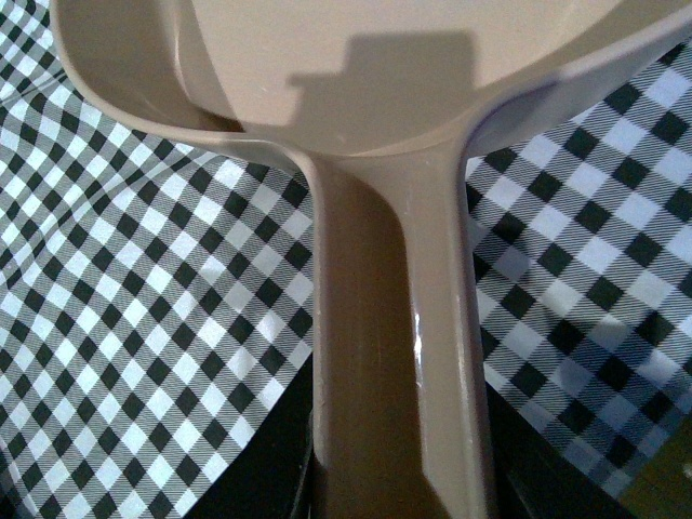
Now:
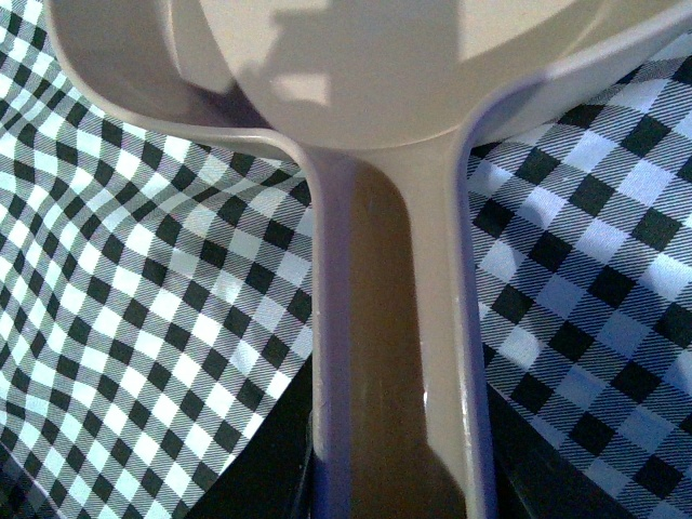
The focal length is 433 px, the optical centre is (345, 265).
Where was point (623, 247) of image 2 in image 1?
[484, 239]
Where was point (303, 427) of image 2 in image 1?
on the gripper
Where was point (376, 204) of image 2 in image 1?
moved
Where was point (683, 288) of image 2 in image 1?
[522, 273]
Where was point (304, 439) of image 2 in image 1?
on the gripper
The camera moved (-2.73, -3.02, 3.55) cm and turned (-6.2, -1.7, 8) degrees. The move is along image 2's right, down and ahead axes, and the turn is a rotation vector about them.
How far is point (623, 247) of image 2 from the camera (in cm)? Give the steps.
Same point in image 1: (484, 239)
Lens distortion: small
With the camera's turn undone = (484, 239) rotated by (6.2, 1.7, -8) degrees = (492, 171)
Shift in x = 492 - 623 = -131 px
Pixels from centre = 492 - 345 = 147 px
Depth = (focal length * move right - pixels from centre * move ahead) / shift = (433 * (-2.73) - 147 * 3.55) / (-131) = (-1182.09 - 521.85) / (-131) = -1703.94 / (-131) = 13.0 cm
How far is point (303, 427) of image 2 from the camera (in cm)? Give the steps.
Same point in image 1: it moves with the camera, so can't triangulate
Depth ~ 7.4 cm
